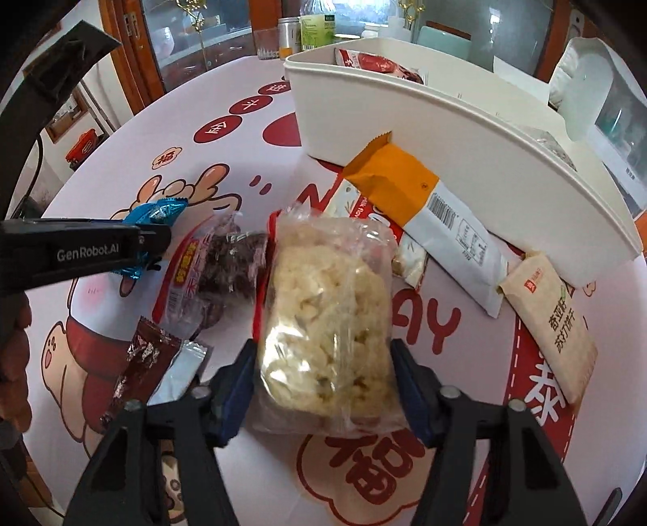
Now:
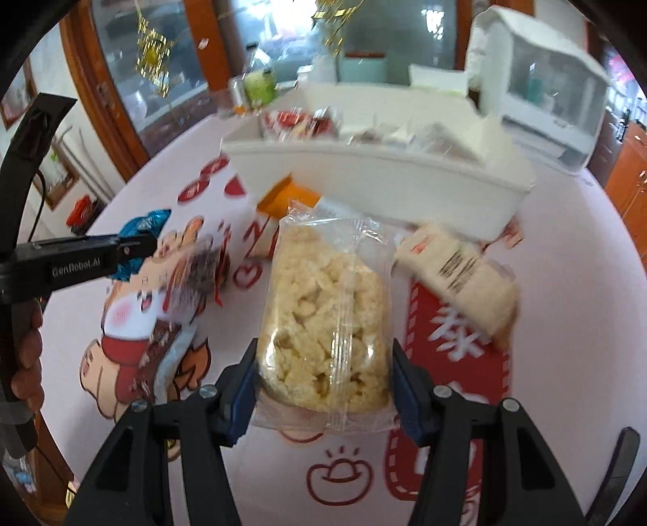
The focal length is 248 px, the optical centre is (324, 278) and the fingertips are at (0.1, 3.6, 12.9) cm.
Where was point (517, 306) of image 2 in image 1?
[591, 373]
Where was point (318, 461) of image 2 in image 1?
out of view
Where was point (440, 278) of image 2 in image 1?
[549, 330]
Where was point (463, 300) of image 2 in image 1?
[561, 359]
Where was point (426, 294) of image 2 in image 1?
[528, 344]
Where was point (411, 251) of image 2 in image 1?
[524, 288]
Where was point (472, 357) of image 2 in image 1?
[551, 420]
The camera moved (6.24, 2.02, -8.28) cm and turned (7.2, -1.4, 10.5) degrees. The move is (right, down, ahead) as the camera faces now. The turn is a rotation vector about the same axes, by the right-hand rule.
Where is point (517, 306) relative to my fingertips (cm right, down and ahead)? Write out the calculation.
Match in image 1: (591, 373)
Lens distortion: too large to triangulate
Estimated depth ≈ 16.4 cm
Right of the camera ≈ 16.6 cm
Down from the camera ≈ 2.4 cm
Offset = (right, down, depth) − fingertips = (16.6, 2.4, 16.4) − (0.1, 3.6, 12.9) = (16.5, -1.2, 3.5) cm
If I closed now, would that point be between the fingertips? no
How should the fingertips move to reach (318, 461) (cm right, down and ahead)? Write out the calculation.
Match in image 1: out of view, so can't triangulate
Estimated depth ≈ 13.6 cm
Right of the camera ≈ -0.4 cm
Down from the camera ≈ 12.6 cm
Offset = (right, down, depth) − fingertips = (-0.4, 12.6, 13.6) − (0.1, 3.6, 12.9) = (-0.5, 9.0, 0.7) cm
If I closed now, would that point be between the fingertips? no
